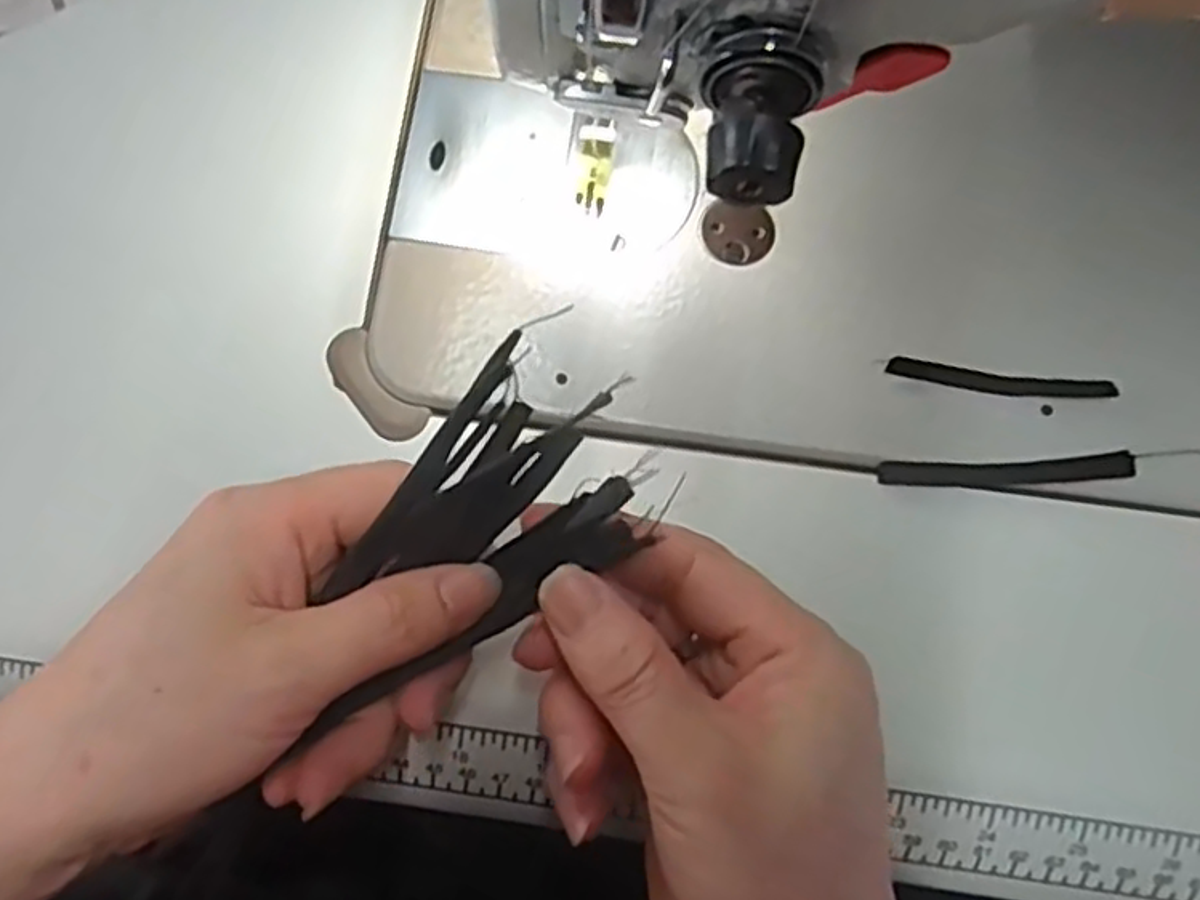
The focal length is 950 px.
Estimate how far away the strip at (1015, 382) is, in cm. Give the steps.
Edge pixels: (883, 368), (1118, 396)
Actual size ≈ 7.2 cm
Apparent size = √((1118 - 883)² + (396 - 368)²) = 237 px
Distance from the camera = focal length · actual size / apparent size = 950 · 7.2 / 237 = 28.9 cm
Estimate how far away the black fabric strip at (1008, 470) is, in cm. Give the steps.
Edge pixels: (877, 478), (1135, 467)
Actual size ≈ 7.7 cm
Apparent size = √((1135 - 877)² + (478 - 467)²) = 258 px
Distance from the camera = focal length · actual size / apparent size = 950 · 7.7 / 258 = 28.4 cm
